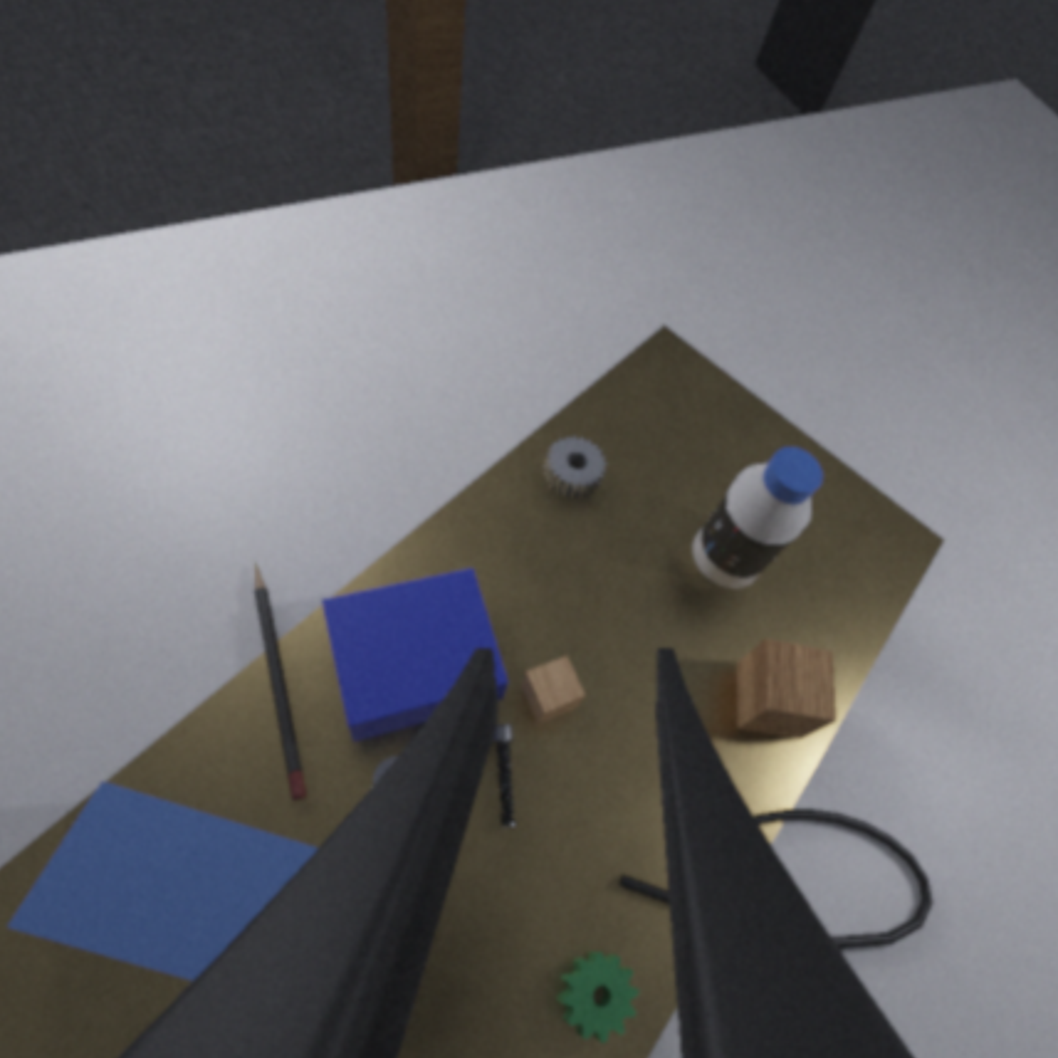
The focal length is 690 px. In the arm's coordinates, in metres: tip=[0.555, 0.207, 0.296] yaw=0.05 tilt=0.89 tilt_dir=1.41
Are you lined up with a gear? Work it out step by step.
Gear: at (611, 1002)
Going straight down, the gripper lands at: (485, 827)
Offset right in the image ≈ 0.063 m
Offset up in the image ≈ -0.075 m
Image right, in the arm's axes = (cos(yaw), sin(yaw)) = (cos(0.05), sin(0.05)) = (0.999, 0.050)
Image up, in the arm's axes = (-sin(yaw), cos(yaw)) = (-0.050, 0.999)
Move = offset right × image right + offset up × image up = 0.063 × (0.999, 0.050) + (-0.075) × (-0.050, 0.999) = (0.067, -0.072) m
Target = tip + move = (0.555, 0.207) + (0.067, -0.072) = (0.622, 0.135) m
Length of the move = √(0.067² + (-0.072)²) = 0.098 m
Lined up (within 0.02 m)? 0.098 ≥ 0.02, so no
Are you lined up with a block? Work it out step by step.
Block: at (552, 688)
Going straight down, the gripper lands at: (485, 827)
Offset right in the image ≈ 0.026 m
Offset up in the image ≈ 0.068 m
Image right, in the arm's axes = (cos(yaw), sin(yaw)) = (cos(0.05), sin(0.05)) = (0.999, 0.050)
Image up, in the arm's axes = (-sin(yaw), cos(yaw)) = (-0.050, 0.999)
Move = offset right × image right + offset up × image up = 0.026 × (0.999, 0.050) + 0.068 × (-0.050, 0.999) = (0.023, 0.069) m
Target = tip + move = (0.555, 0.207) + (0.023, 0.069) = (0.578, 0.276) m
Length of the move = √(0.023² + 0.069²) = 0.073 m
Lined up (within 0.02 m)? 0.073 ≥ 0.02, so no
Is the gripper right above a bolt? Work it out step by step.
Bolt: at (505, 772)
Going straight down, the gripper lands at: (485, 827)
Offset right in the image ≈ 0.006 m
Offset up in the image ≈ 0.026 m
Image right, in the arm's axes = (cos(yaw), sin(yaw)) = (cos(0.05), sin(0.05)) = (0.999, 0.050)
Image up, in the arm's axes = (-sin(yaw), cos(yaw)) = (-0.050, 0.999)
Move = offset right × image right + offset up × image up = 0.006 × (0.999, 0.050) + 0.026 × (-0.050, 0.999) = (0.005, 0.026) m
Target = tip + move = (0.555, 0.207) + (0.005, 0.026) = (0.560, 0.233) m
Length of the move = √(0.005² + 0.026²) = 0.026 m
Lined up (within 0.02 m)? 0.026 ≥ 0.02, so no
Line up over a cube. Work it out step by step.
Cube: at (787, 690)
Going straight down, the gripper lands at: (485, 827)
Offset right in the image ≈ 0.155 m
Offset up in the image ≈ 0.072 m
Image right, in the arm's axes = (cos(yaw), sin(yaw)) = (cos(0.05), sin(0.05)) = (0.999, 0.050)
Image up, in the arm's axes = (-sin(yaw), cos(yaw)) = (-0.050, 0.999)
Move = offset right × image right + offset up × image up = 0.155 × (0.999, 0.050) + 0.072 × (-0.050, 0.999) = (0.151, 0.080) m
Target = tip + move = (0.555, 0.207) + (0.151, 0.080) = (0.706, 0.287) m
Length of the move = √(0.151² + 0.080²) = 0.171 m
Lined up before moving (within 0.02 m)? 0.171 ≥ 0.02, so no
